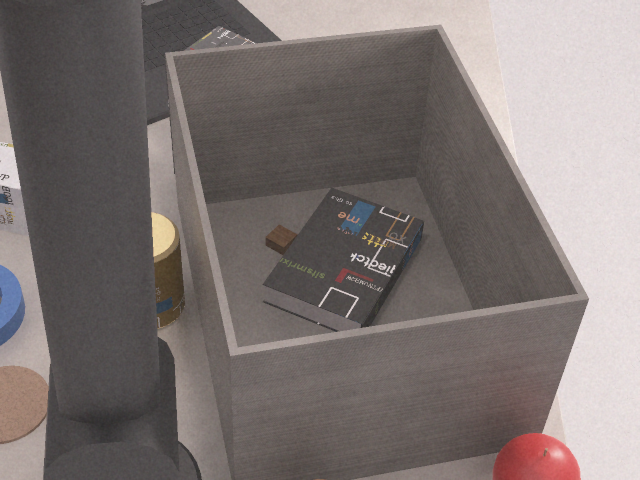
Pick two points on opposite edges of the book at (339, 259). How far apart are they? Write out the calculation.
Real size: about 12.1 cm
Opposite edges: (298, 235), (390, 289)
Size in pixels = sqrt((390 - 298)^2 + (289 - 235)^2) = 107 px
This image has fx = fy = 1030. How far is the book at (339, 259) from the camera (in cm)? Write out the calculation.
Depth = focal length * real size / size in pixels = 1030 * 12.1 / 107 = 116.5 cm
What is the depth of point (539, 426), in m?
0.981
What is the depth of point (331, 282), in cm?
110.0
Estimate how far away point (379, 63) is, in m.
1.126
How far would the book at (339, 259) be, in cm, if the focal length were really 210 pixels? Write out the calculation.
Depth = focal length * real size / size in pixels = 210 * 12.1 / 107 = 23.7 cm
